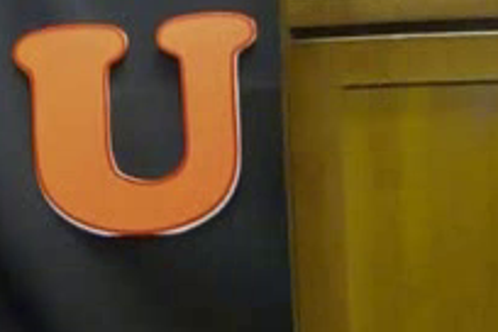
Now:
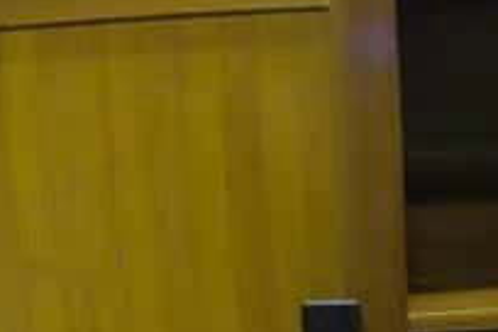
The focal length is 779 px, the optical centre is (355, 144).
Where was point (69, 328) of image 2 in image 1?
out of view
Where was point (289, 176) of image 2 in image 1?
out of view
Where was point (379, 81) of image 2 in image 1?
out of view
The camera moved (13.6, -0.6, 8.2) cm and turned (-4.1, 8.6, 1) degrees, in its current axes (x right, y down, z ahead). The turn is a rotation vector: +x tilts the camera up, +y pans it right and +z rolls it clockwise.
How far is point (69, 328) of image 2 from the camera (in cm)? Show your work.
Same point in image 1: out of view, so can't triangulate
Depth by eye ≈ 38.9 cm
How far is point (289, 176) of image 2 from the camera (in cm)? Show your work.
Same point in image 1: out of view, so can't triangulate
Depth by eye ≈ 38.0 cm
